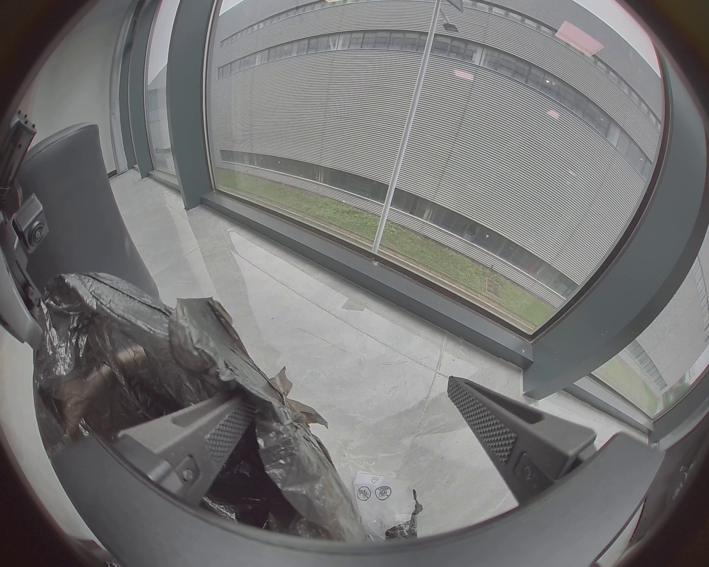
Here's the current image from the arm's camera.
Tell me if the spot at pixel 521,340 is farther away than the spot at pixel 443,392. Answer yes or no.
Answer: Yes.
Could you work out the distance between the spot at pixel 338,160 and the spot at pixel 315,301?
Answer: Roughly 36.1 cm in a straight line.
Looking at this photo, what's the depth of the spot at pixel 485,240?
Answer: 37.7 cm.
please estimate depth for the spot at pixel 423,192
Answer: Depth: 39.0 cm.
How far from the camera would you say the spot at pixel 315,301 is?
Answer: About 46.4 cm from the camera.
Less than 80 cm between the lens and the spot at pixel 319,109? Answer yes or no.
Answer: Yes.
